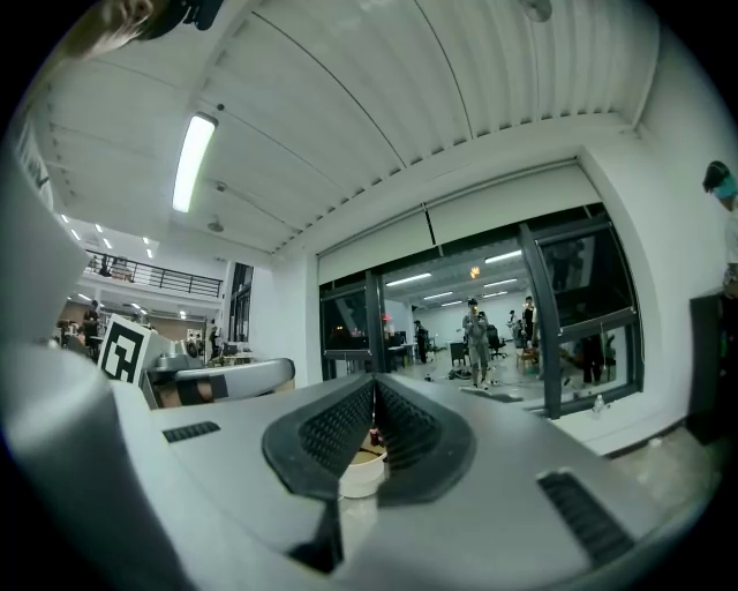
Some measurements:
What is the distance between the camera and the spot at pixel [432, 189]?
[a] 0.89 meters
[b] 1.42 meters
[b] 1.42 meters
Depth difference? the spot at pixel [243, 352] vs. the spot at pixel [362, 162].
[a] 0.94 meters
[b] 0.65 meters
[a] 0.94 meters
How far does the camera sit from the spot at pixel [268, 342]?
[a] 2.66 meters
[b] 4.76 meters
[a] 2.66 meters
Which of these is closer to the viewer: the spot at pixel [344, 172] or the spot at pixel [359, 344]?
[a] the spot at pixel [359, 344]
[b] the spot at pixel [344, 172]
[b] the spot at pixel [344, 172]
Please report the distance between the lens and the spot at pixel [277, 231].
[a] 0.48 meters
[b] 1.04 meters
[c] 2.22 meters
[c] 2.22 meters
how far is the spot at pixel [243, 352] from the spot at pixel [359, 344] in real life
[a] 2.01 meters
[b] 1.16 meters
[a] 2.01 meters
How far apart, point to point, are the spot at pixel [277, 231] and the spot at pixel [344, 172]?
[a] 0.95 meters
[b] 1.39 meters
[b] 1.39 meters
